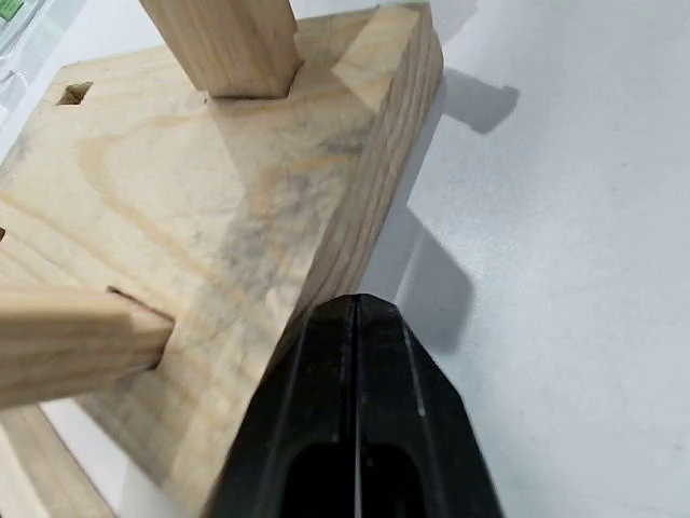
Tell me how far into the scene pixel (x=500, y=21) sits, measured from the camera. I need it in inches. Looks like 5.0 in.
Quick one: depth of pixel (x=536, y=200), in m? Roughly 0.100 m.
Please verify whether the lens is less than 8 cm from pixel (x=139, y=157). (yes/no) no
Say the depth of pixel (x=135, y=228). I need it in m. Approximately 0.109 m.
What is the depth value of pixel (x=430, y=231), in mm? Pixel (x=430, y=231) sits about 110 mm away.
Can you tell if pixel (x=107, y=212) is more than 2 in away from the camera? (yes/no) yes
